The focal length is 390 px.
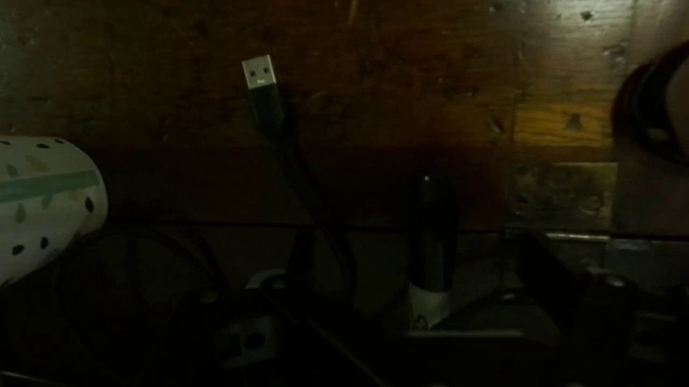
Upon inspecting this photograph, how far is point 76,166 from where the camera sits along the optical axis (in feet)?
0.623

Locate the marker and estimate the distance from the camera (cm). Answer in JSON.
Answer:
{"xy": [429, 304], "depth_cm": 17.2}

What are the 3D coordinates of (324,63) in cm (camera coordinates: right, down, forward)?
(-1.0, -5.7, 16.9)

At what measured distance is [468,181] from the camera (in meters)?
0.171

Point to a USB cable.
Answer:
(261,72)

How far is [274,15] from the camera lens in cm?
16.7

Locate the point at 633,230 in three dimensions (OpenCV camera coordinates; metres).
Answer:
(0.119, 0.014, 0.164)

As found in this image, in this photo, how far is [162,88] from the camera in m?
0.185

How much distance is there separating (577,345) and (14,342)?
31.8 centimetres

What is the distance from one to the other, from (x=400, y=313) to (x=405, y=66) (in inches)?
4.58

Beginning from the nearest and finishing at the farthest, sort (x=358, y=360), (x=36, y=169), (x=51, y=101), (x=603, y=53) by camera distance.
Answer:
1. (x=358, y=360)
2. (x=603, y=53)
3. (x=36, y=169)
4. (x=51, y=101)

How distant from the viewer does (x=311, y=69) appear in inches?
6.70

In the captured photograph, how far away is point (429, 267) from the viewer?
16.9 centimetres

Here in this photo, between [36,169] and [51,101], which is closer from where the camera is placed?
[36,169]

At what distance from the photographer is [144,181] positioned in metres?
0.201

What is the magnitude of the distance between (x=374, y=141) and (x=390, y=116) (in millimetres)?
13

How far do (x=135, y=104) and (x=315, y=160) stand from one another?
0.301 feet

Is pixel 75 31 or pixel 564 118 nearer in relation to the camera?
pixel 564 118

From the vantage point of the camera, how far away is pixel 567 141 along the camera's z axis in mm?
160
